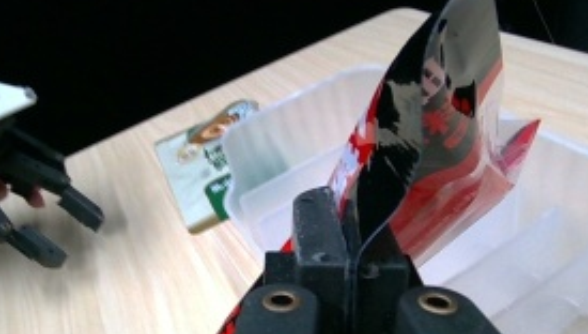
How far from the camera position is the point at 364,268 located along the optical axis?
0.255ft

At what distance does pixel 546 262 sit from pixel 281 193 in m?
0.159

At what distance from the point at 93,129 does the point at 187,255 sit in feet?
2.493

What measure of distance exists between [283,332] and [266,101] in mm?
493

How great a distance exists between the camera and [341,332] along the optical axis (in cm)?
7.8

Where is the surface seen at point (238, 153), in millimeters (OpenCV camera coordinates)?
(-39, -9, 324)

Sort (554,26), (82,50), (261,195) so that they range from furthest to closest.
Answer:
(554,26) → (82,50) → (261,195)

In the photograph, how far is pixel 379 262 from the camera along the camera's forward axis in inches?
3.08

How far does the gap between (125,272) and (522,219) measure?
11.30 inches

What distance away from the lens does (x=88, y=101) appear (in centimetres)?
98.6

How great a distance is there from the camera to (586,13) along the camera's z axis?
128.3 cm

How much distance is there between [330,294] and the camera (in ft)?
0.252

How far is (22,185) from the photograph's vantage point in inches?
15.41

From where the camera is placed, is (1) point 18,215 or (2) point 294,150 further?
(1) point 18,215

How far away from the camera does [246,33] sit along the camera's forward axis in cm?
106.8

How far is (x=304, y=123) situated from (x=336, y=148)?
0.038 meters

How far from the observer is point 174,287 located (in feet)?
1.104

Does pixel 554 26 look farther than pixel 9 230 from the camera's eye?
Yes

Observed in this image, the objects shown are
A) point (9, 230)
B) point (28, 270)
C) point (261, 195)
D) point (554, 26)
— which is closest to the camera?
point (261, 195)

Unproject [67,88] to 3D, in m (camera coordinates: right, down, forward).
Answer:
(-0.469, -0.161, 0.959)

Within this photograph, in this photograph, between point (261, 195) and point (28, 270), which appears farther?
point (28, 270)

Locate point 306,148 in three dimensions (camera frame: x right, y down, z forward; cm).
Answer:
(0.9, -1.3, 35.0)
